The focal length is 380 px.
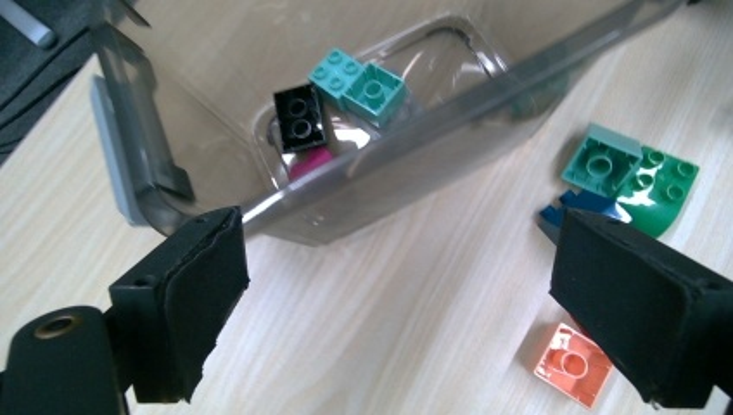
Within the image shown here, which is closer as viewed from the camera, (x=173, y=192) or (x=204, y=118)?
(x=173, y=192)

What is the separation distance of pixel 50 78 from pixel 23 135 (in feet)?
0.688

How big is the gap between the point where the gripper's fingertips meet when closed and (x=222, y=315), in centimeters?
5.4

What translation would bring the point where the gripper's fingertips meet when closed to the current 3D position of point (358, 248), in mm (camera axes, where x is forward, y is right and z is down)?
(145, -15, 20)

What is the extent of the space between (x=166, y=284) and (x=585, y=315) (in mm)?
86

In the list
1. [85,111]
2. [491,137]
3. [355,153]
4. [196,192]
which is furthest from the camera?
[85,111]

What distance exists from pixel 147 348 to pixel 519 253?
0.223 metres

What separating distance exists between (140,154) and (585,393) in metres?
0.244

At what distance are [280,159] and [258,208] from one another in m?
0.157

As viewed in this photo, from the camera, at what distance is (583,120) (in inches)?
10.10

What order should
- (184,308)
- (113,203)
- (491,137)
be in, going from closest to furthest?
(184,308) < (491,137) < (113,203)

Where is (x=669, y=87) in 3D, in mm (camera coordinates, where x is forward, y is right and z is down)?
(253, 206, -82)

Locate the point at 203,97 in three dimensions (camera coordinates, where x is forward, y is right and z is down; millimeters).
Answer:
(244, -107, -72)

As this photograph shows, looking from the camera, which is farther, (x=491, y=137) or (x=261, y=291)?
(x=261, y=291)

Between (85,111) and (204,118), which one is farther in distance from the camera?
(85,111)

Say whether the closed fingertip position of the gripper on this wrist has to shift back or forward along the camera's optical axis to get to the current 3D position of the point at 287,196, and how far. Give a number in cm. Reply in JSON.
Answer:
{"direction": "forward", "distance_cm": 2.1}

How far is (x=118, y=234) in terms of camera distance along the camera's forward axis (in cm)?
29.4

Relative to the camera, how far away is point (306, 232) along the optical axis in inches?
8.72

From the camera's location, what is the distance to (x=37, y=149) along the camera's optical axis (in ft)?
1.098

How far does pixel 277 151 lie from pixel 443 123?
18.4 centimetres

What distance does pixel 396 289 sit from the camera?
0.809 feet

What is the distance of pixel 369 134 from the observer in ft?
0.907

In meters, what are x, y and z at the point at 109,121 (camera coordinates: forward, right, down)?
(0.186, -0.128, -0.043)

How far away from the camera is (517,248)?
24.1 cm

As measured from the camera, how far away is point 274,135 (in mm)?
294

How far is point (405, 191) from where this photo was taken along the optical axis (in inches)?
9.26

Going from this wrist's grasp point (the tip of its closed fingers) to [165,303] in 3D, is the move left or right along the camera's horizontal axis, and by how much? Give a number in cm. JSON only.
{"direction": "left", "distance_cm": 4.3}
